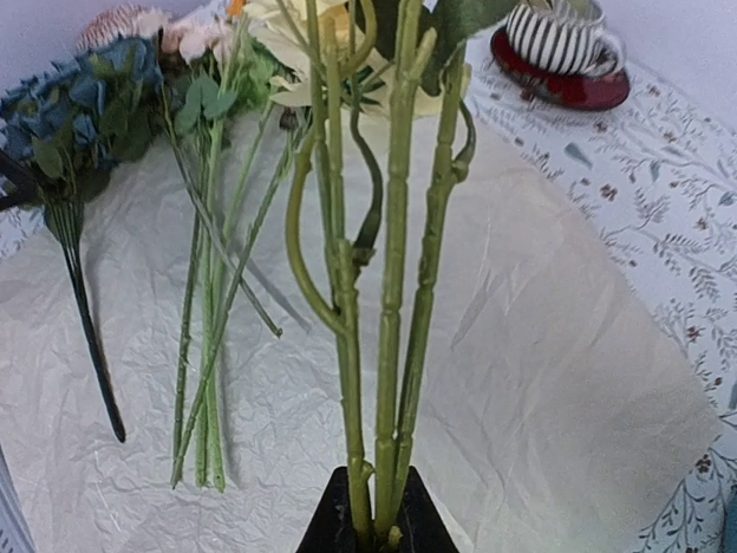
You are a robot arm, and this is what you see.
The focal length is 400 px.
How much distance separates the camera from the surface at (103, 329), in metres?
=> 0.286m
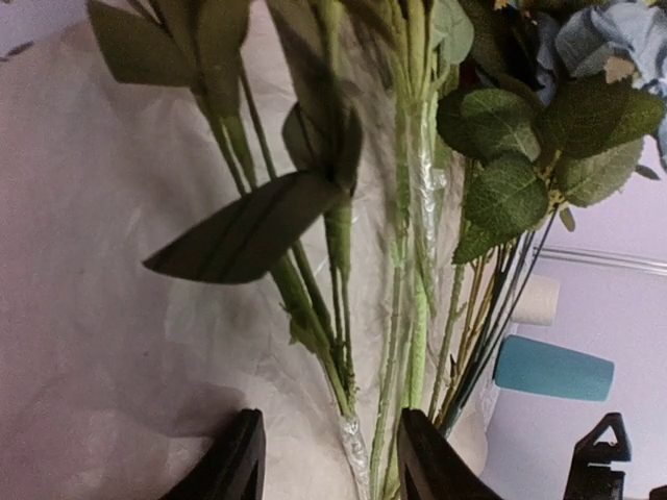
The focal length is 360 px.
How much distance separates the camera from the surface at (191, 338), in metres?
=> 0.082m
